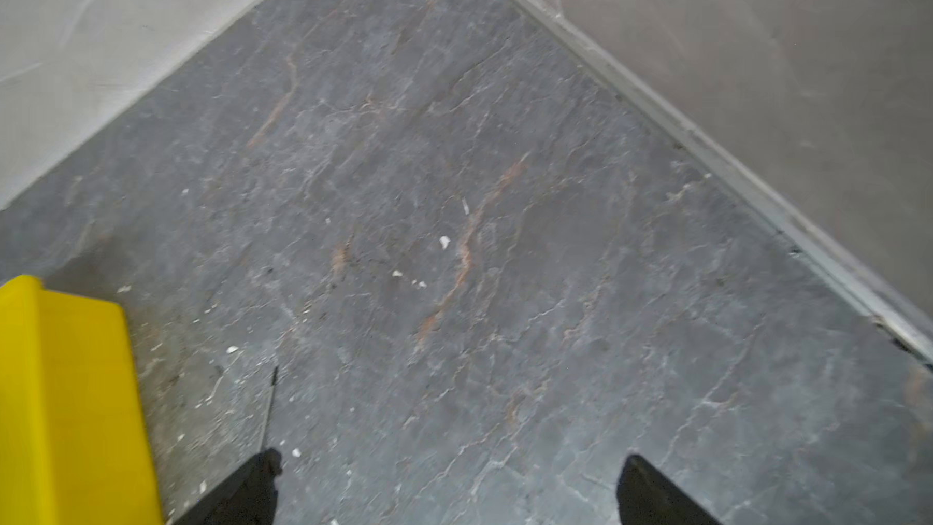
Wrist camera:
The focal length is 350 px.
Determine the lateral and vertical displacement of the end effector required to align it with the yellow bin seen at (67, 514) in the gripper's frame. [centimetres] You'd move 24.6 centimetres to the left and 14.7 centimetres down.
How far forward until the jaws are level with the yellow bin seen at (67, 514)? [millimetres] About 74 millimetres along the axis.
